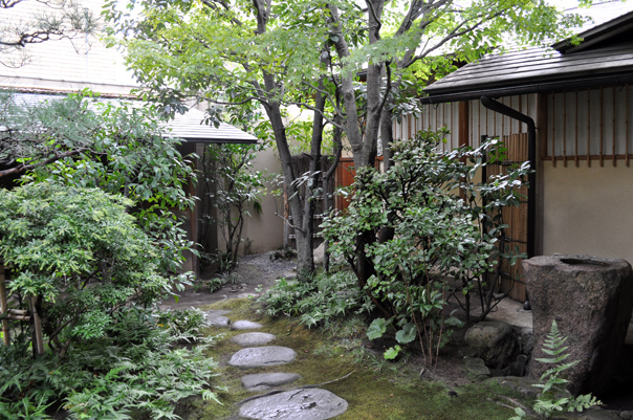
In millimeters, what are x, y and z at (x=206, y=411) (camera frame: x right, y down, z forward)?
(-1116, 2053, 5044)

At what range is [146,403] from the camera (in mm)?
4618

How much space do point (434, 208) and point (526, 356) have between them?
222 cm

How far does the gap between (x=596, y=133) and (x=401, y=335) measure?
4.03 m

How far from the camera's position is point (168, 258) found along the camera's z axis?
6937mm

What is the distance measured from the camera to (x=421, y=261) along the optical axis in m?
5.91

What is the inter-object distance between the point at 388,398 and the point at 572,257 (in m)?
2.76

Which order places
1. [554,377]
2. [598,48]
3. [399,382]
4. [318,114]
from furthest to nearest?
1. [318,114]
2. [598,48]
3. [399,382]
4. [554,377]

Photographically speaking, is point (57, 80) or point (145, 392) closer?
point (145, 392)

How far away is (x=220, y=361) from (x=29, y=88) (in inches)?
320

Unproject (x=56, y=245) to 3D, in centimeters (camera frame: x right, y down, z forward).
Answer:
(-244, 34, 470)

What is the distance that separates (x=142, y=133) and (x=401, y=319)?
416cm

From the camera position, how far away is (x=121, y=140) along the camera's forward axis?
667 centimetres

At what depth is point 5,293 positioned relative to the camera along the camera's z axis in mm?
5289

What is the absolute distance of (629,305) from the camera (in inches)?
210

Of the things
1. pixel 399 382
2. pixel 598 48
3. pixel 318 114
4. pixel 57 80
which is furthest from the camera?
pixel 57 80

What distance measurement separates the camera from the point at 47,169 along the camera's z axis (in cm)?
624

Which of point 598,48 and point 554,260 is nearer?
point 554,260

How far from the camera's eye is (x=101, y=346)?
562 centimetres

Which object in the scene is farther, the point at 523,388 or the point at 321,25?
the point at 321,25

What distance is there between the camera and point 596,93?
6.91 m

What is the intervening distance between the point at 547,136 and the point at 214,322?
609cm

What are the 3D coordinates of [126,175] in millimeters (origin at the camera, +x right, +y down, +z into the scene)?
(-2634, -478, 6942)
